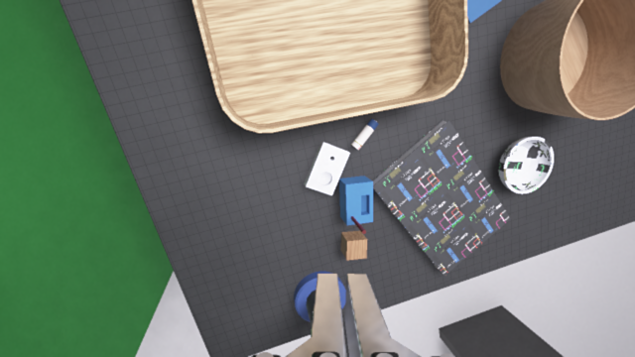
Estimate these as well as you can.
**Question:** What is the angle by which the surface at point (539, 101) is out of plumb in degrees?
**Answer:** 5

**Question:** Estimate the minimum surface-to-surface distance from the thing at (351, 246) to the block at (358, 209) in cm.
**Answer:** 2.8

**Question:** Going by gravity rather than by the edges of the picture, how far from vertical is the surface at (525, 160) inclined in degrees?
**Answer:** 89

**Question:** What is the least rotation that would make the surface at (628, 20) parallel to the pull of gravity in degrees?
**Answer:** 5

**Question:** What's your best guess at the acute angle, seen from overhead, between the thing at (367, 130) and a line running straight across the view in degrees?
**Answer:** 51

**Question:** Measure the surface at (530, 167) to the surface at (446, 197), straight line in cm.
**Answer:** 17.8

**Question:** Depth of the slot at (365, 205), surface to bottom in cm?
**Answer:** 1.3

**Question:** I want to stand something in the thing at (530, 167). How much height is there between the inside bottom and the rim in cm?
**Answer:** 2.6

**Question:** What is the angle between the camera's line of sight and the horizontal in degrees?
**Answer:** 71

